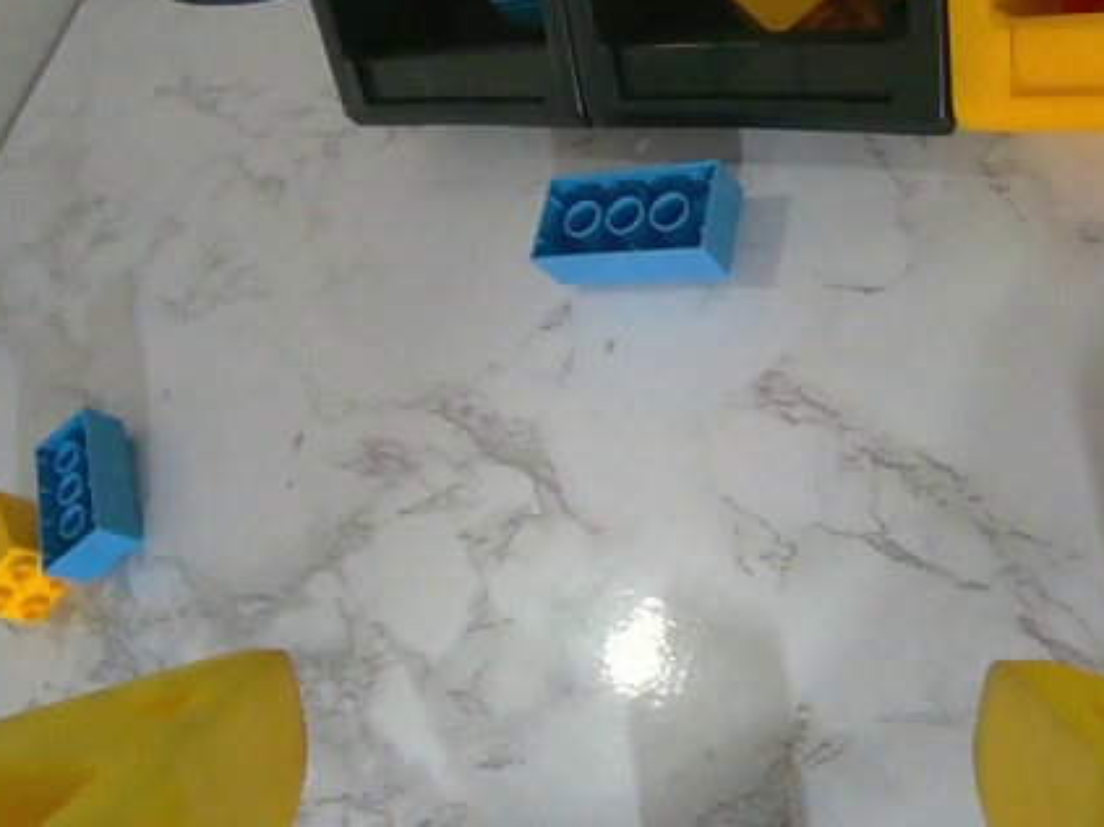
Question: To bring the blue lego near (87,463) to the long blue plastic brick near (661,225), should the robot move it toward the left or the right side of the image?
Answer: Right

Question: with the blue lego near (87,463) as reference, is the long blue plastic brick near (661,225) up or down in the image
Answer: Up

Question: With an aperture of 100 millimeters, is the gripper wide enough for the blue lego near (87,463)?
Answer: Yes

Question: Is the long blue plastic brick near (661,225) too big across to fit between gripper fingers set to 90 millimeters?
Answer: No

